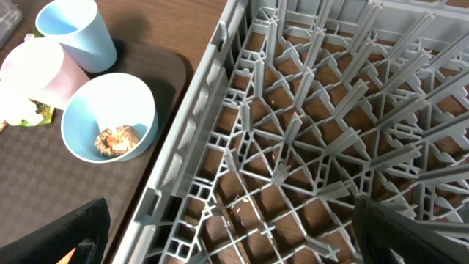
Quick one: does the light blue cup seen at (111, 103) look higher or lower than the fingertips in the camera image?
higher
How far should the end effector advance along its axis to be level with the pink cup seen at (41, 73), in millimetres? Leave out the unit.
207
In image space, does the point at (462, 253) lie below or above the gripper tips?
below
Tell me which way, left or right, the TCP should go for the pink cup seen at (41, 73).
left
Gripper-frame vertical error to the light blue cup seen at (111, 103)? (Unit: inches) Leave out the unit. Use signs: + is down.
1.2
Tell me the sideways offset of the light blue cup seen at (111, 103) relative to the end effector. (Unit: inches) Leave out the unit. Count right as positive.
-6.7
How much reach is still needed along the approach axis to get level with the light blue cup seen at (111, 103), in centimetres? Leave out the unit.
24.4
